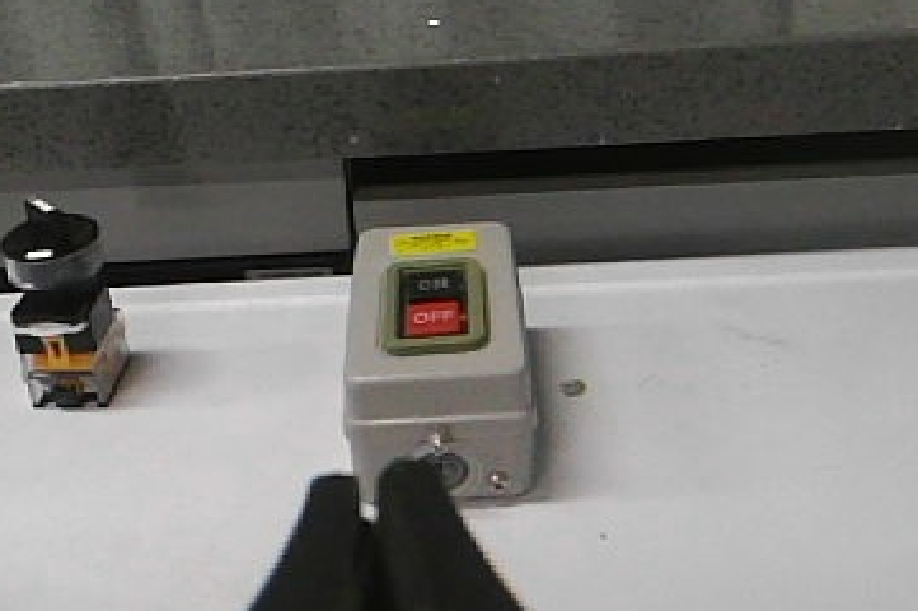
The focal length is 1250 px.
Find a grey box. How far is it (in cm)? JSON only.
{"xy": [436, 360], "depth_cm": 38.1}
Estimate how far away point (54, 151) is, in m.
0.508
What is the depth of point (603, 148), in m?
0.511
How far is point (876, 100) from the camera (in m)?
0.479
